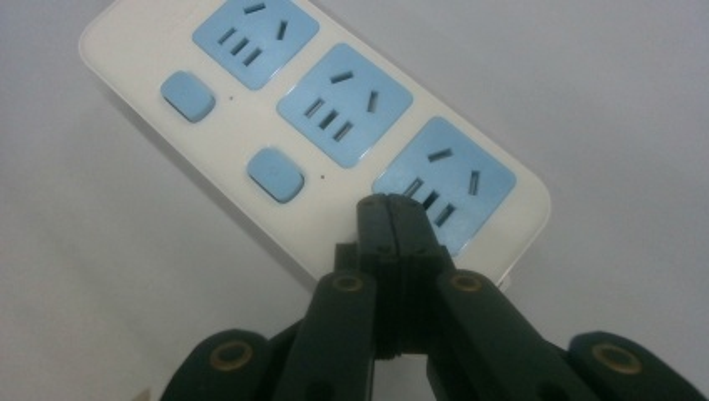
The spot at pixel (273,84) has a depth from the camera of 0.123m.
In this image, the depth of the strip at (226,142) is roughly 0.120m.
The spot at pixel (209,54) appears at a camera distance of 0.126m.
The spot at pixel (383,65) is at a depth of 0.124m.
From where the picture was taken, the spot at pixel (261,294) is about 0.138m away.
Taking depth into account, the spot at pixel (383,65) and the strip at (226,142) are 0.059m apart.
Relative to the camera, the spot at pixel (699,238) sits at a depth of 0.138m.
